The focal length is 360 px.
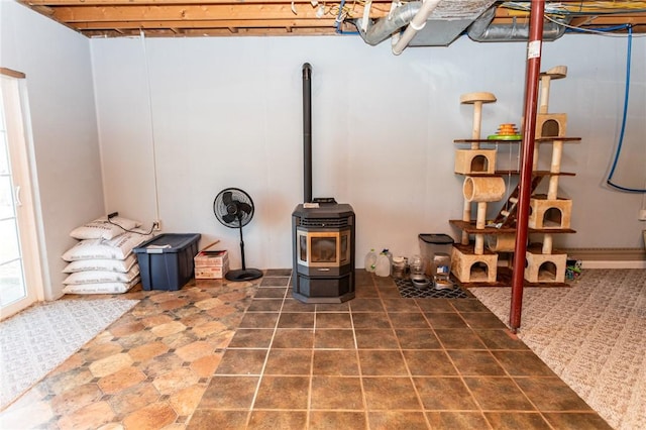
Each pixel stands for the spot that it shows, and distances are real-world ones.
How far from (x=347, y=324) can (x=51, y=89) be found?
129 inches

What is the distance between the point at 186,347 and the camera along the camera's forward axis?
7.90ft

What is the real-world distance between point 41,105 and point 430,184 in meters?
3.76

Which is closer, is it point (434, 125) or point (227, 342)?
point (227, 342)

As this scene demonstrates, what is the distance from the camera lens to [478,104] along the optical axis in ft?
11.5

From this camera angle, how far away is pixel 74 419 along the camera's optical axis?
176 cm

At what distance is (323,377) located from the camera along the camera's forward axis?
2.08 meters

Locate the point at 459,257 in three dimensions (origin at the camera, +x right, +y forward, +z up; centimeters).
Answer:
(140, 366, -44)

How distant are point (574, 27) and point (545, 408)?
11.5 feet

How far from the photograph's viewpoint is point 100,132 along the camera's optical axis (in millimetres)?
3826

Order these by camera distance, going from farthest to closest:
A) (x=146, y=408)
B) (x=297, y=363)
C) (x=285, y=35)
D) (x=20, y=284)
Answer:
(x=285, y=35) → (x=20, y=284) → (x=297, y=363) → (x=146, y=408)

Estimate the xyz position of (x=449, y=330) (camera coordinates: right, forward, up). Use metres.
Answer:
(0.93, 2.63, -0.85)

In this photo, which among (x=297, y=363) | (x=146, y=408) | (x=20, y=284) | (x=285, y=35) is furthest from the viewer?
(x=285, y=35)

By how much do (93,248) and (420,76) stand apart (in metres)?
3.66

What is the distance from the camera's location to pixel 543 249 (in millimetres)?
3604

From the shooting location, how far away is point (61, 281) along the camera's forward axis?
3.31 meters

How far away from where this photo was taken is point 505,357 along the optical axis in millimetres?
2270

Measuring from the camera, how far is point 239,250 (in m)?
4.05

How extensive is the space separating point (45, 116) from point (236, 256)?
85.5 inches

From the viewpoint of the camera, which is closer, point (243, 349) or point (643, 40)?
point (243, 349)

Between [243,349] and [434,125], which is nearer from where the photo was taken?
[243,349]

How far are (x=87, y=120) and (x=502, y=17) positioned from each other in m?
4.18

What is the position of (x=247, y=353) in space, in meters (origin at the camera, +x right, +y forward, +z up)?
(-0.49, 2.33, -0.90)
